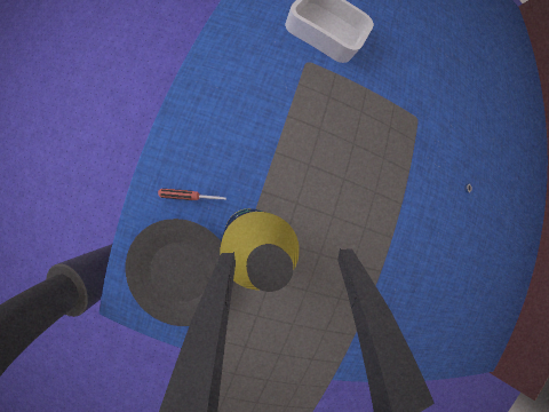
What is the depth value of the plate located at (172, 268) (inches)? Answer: 12.9 inches
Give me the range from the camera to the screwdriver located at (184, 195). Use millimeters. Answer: 322 millimeters
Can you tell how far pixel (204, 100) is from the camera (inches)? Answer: 13.2 inches
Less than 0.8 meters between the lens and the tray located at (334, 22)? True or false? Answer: true
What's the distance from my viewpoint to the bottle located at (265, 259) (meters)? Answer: 0.158 meters
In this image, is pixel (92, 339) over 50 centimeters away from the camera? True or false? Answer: true
